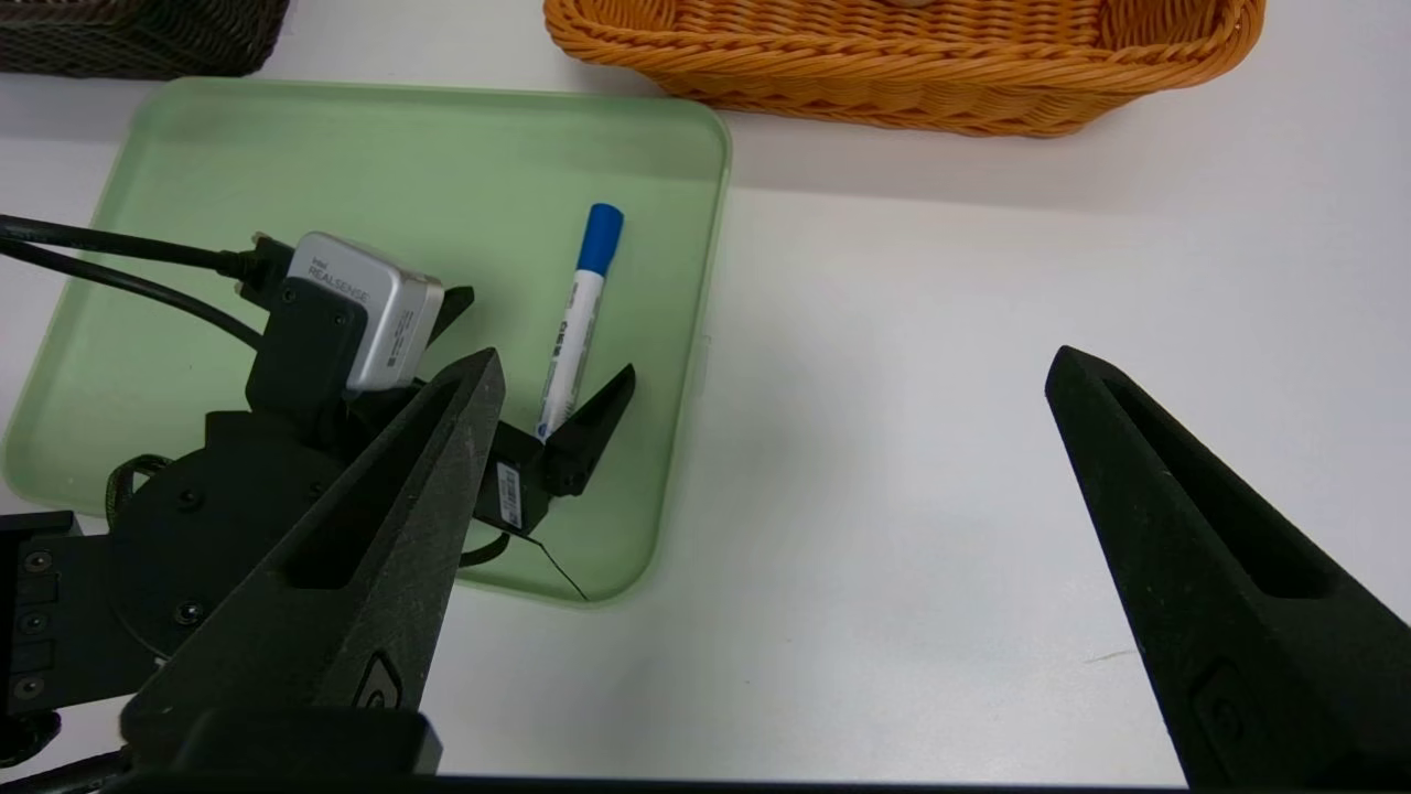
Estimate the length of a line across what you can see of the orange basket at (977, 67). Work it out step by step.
Real size ≈ 23.9 cm
Edge pixels: (633, 68), (1229, 68)
Size in the image = 1229 - 633 = 596 px
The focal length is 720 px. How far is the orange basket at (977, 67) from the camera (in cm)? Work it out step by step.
Distance = focal length × real size / size in the image = 720 × 23.9 / 596 = 28.9 cm
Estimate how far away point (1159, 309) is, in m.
0.335
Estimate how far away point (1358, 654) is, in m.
0.064
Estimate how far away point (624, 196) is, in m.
0.391
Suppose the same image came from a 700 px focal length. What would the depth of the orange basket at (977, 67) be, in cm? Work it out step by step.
Distance = focal length × real size / size in the image = 700 × 23.9 / 596 = 28.1 cm
